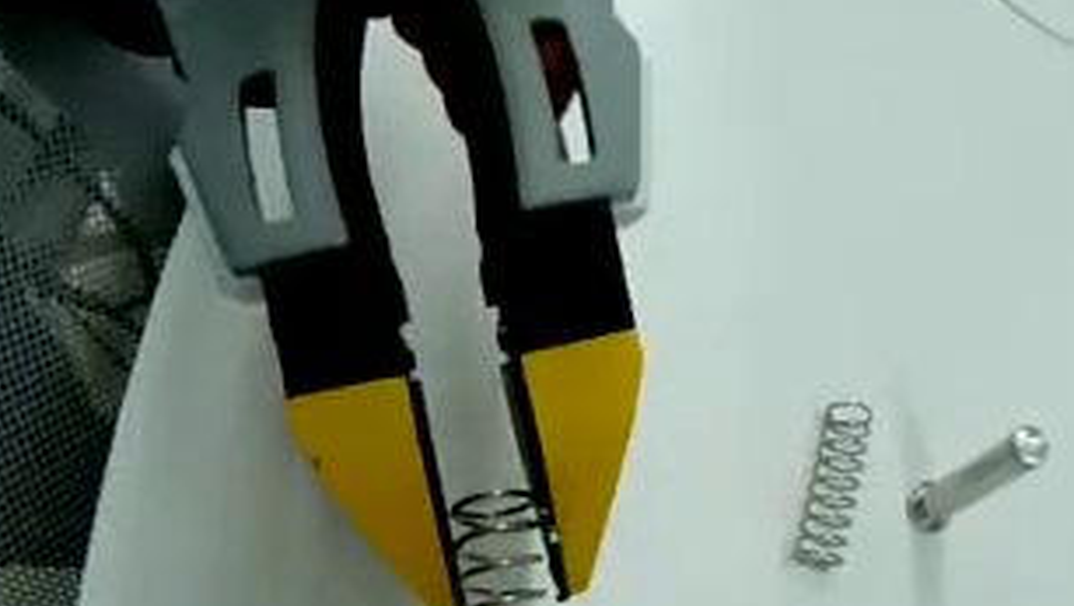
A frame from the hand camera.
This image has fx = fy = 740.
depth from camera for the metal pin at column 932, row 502 197 mm
